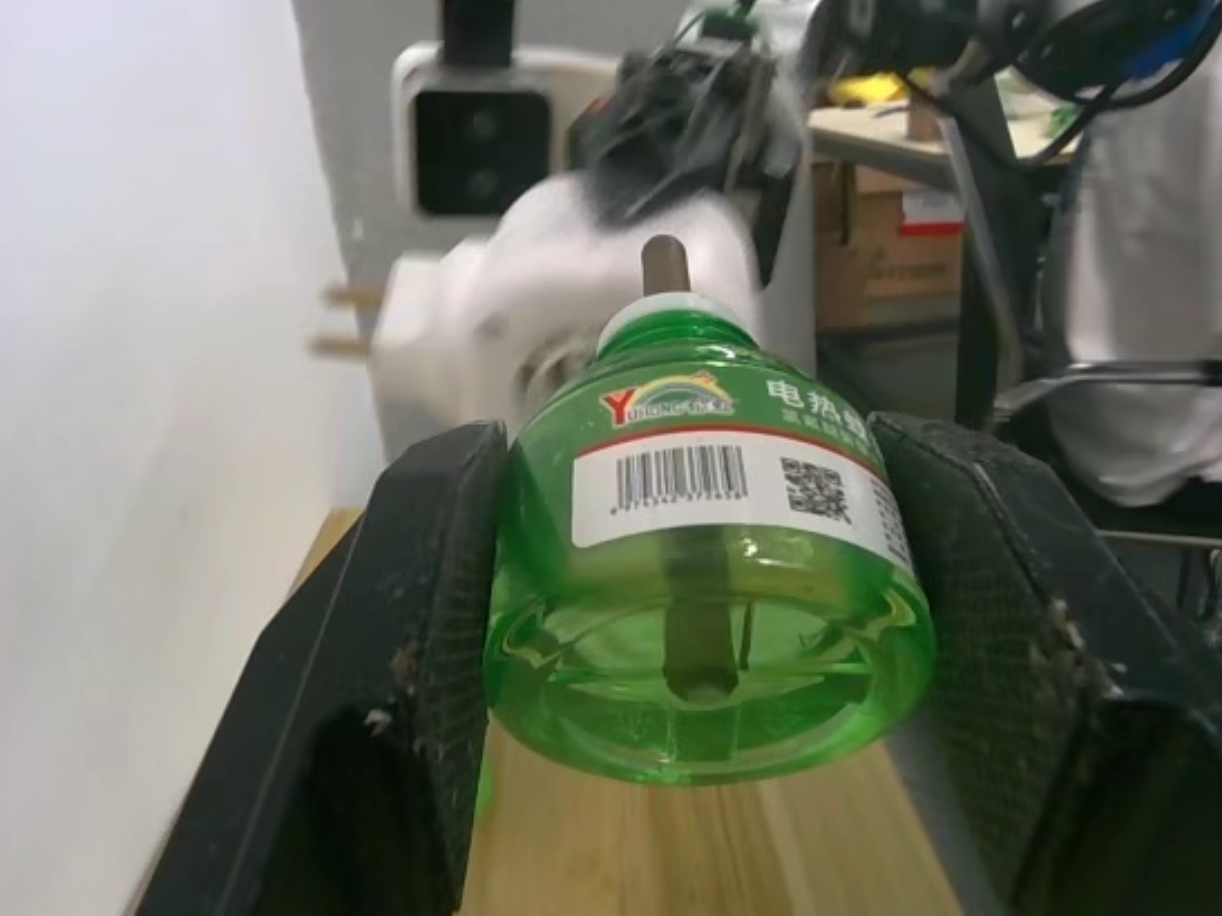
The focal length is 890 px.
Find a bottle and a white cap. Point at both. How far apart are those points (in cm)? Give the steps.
Bottle: at (758, 579), depth ≈ 6.9 cm
White cap: at (678, 300), depth ≈ 11.2 cm
Gap in the image plane ≈ 2.6 cm
Depth gap = 11.2 - 6.9 = 4.3 cm
Straight-line distance = √(gap in the image plane² + depth gap²) = √(2.6² + 4.3²) = 5.0 cm
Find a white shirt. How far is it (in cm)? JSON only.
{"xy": [1205, 199], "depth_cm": 81.9}
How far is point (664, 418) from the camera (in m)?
0.08
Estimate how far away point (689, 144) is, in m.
0.18
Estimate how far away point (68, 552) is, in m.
0.33
